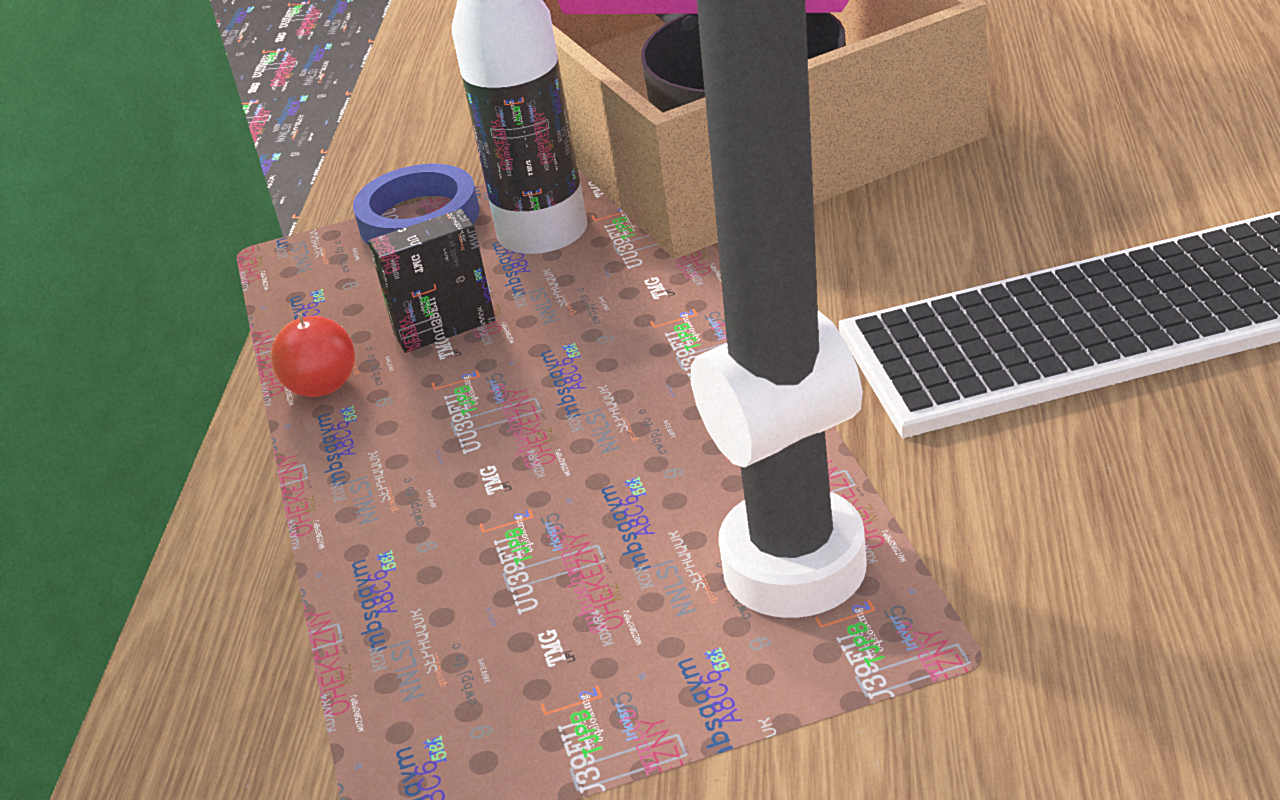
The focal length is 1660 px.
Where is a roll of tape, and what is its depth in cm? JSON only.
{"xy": [411, 188], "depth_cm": 144.0}
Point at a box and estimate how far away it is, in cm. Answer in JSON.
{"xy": [433, 280], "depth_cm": 123.6}
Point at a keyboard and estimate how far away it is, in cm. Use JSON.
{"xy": [1072, 326], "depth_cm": 114.8}
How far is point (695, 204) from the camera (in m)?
1.295
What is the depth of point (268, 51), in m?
3.198
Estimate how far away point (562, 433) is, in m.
1.157
